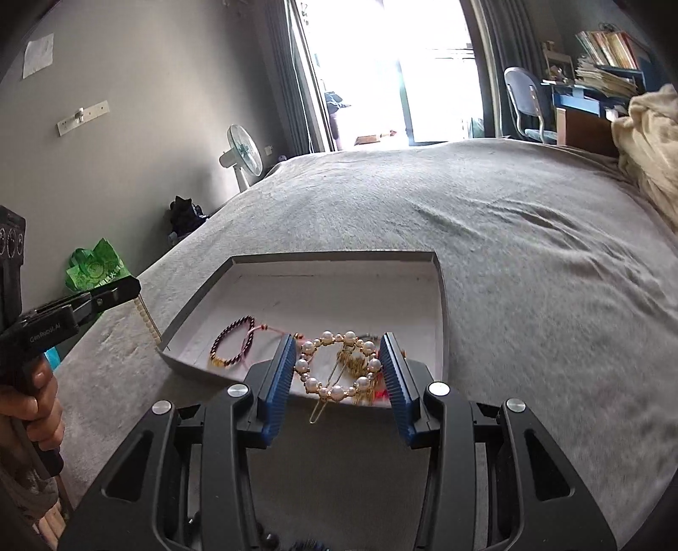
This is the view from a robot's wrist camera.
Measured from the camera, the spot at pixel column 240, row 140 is 1518 mm away.
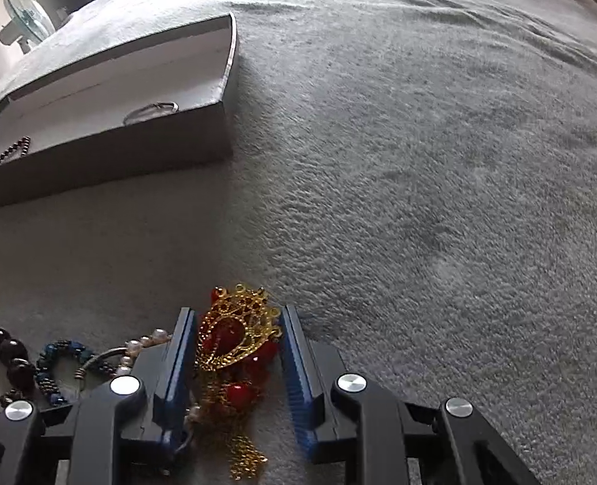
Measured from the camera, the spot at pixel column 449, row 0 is 351 mm away.
